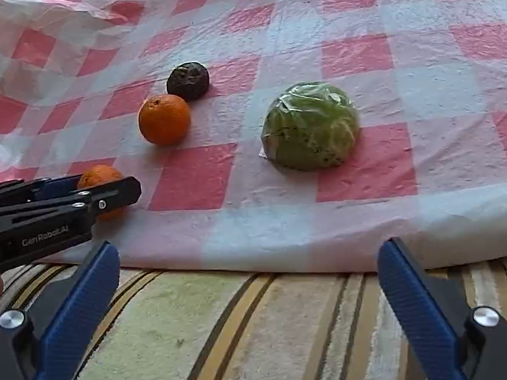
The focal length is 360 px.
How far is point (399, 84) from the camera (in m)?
0.235
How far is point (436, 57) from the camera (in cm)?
24.2
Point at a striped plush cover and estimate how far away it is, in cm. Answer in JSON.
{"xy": [280, 378], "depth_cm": 11.5}
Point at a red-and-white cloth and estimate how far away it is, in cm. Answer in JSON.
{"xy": [457, 44], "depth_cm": 24.4}
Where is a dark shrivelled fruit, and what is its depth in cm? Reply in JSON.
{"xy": [188, 80], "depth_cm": 29.9}
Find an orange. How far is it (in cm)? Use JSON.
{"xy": [95, 176], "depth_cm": 22.7}
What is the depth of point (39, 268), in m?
0.227
